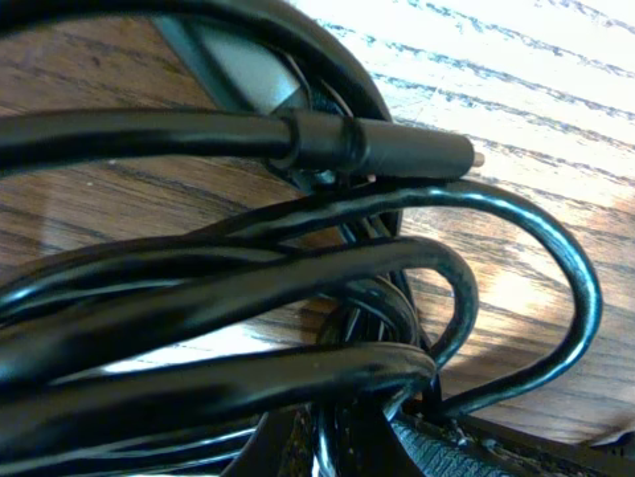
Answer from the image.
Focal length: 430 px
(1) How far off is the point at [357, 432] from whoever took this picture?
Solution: Measured from the camera, the point at [357, 432] is 6.5 cm away.
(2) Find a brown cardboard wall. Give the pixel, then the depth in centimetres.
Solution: I can't spot any brown cardboard wall.
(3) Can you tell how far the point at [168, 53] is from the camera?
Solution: The range from the camera to the point at [168, 53] is 7.0 cm.
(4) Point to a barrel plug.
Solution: [405, 147]
